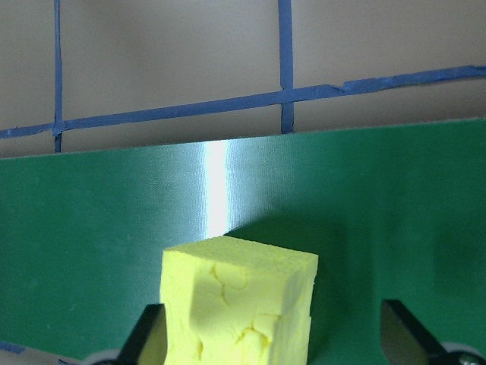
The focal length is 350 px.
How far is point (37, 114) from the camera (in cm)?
37.1
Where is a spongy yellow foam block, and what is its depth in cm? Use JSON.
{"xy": [235, 296], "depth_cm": 14.6}
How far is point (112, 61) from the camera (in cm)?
33.0
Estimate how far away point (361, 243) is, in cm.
18.0
